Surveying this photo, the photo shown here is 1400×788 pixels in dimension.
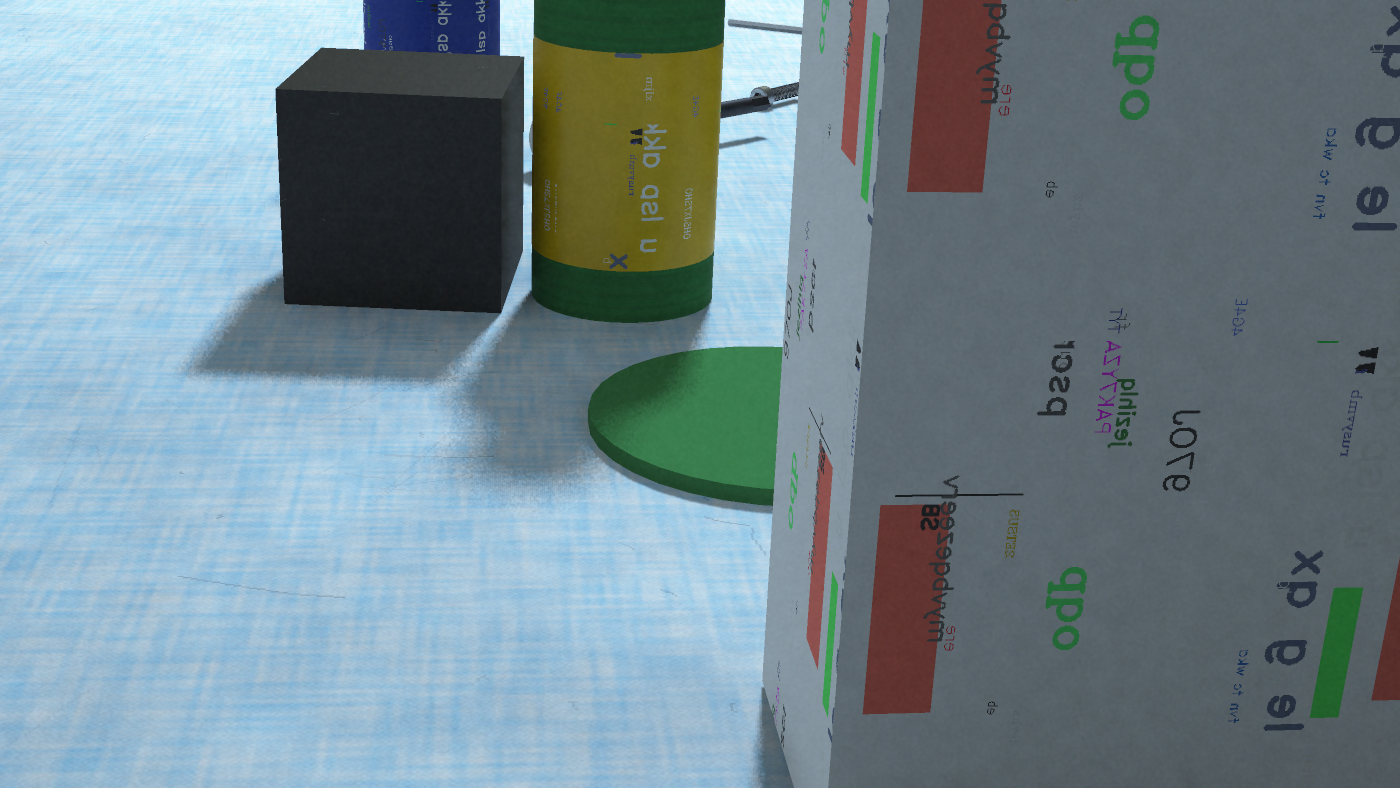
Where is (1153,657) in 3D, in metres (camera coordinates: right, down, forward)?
(0.066, 0.038, 0.265)

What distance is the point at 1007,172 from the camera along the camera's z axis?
23.5 centimetres

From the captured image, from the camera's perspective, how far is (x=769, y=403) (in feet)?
1.458

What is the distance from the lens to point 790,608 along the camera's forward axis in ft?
0.974

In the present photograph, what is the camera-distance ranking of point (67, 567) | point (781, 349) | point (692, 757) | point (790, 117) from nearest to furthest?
point (692, 757) < point (67, 567) < point (781, 349) < point (790, 117)

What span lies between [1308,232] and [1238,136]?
0.69 inches

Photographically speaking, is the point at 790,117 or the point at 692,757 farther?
the point at 790,117

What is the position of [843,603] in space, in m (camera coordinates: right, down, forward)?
(0.020, 0.029, 0.255)

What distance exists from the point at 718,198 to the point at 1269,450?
0.397 metres

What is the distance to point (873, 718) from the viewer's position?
263mm

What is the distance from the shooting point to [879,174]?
23.3 cm

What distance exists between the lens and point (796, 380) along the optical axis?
0.953 feet

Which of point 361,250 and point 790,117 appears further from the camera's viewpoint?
point 790,117

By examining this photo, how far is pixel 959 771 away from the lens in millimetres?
268

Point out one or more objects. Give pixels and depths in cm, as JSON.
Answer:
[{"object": "cube", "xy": [401, 179], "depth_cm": 49.8}]

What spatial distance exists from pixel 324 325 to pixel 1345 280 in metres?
0.314

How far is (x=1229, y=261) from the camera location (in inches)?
9.58

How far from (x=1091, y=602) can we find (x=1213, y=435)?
0.029 meters
